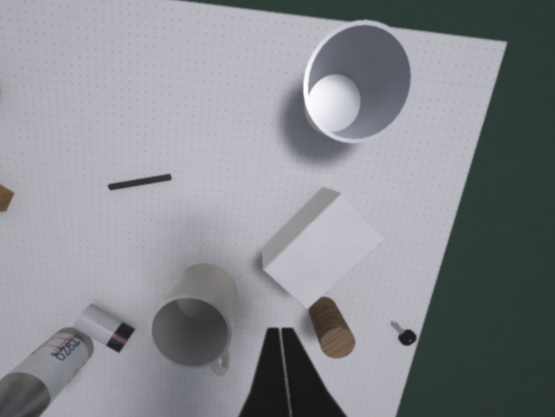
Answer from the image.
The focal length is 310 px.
Prompt: How far forward, along the gripper's axis, is the block at (x=318, y=246) from the tips of the jaws?
Response: 5.9 inches

Prompt: Should you shift left or right to be lined up with the driver bit?
Response: Left

Prompt: lateral delta fingertips to the mug at (x=197, y=321)
Response: Left 3.3 inches

Prompt: By how much should the gripper move forward to bring its tips level with the key?
Response: 8.8 inches

Prompt: Please report the left/right offset of the cup at (x=358, y=82) from the gripper.
Response: Right 3.5 inches

Prompt: Measure the gap from the fingertips to the battery.
Response: 11.7 inches

